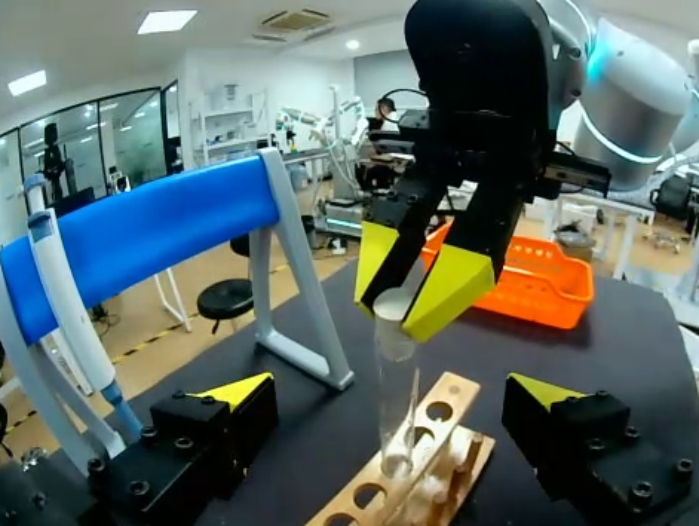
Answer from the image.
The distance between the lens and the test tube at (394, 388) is 133 millimetres.
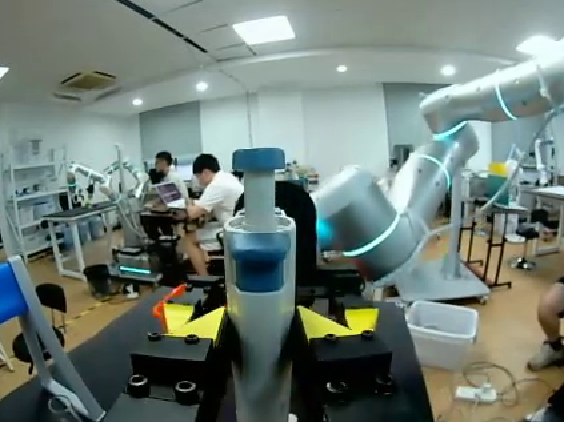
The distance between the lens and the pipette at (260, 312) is 101 millimetres.
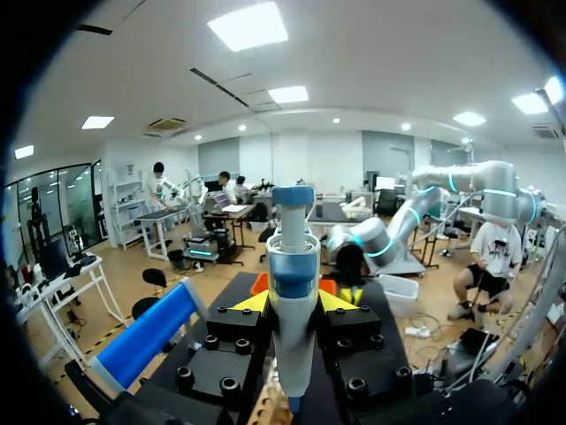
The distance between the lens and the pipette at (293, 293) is 85 millimetres.
